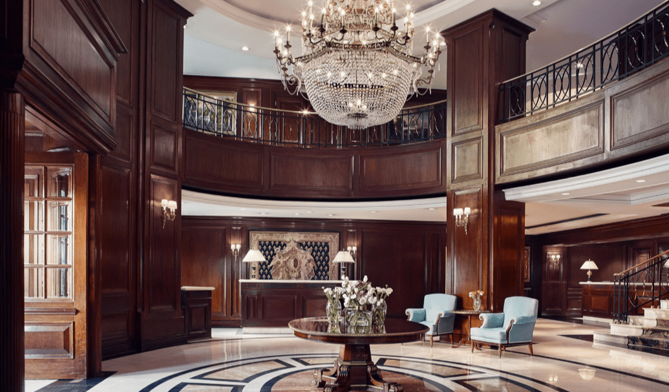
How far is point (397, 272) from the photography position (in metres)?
14.3

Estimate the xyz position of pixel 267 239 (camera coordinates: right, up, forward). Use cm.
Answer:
(-168, -108, 1365)

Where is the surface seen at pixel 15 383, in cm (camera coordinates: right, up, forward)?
(-204, -120, 350)

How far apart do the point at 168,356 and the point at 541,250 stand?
13.2 meters

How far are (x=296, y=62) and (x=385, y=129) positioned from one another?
6.88 metres

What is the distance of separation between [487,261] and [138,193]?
5.71 meters

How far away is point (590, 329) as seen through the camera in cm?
1341

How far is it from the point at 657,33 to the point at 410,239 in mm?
7211

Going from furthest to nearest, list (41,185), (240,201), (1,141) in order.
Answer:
(240,201)
(41,185)
(1,141)

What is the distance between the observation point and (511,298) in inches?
344

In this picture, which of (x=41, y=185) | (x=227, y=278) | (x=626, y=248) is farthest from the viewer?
(x=626, y=248)

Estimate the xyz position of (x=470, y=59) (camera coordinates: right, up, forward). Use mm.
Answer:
(2440, 2463, 9836)

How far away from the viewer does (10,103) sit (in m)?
3.53

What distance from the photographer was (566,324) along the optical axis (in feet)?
47.9

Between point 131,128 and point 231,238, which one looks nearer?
point 131,128

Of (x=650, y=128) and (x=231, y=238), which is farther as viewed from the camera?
(x=231, y=238)

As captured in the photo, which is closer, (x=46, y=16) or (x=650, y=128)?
(x=46, y=16)

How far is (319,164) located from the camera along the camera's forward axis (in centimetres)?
1155

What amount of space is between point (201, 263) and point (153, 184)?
504 cm

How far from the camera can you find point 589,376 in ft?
22.6

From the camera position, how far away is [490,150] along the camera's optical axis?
30.5ft

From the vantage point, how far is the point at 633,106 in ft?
22.6

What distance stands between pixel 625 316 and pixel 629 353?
220cm
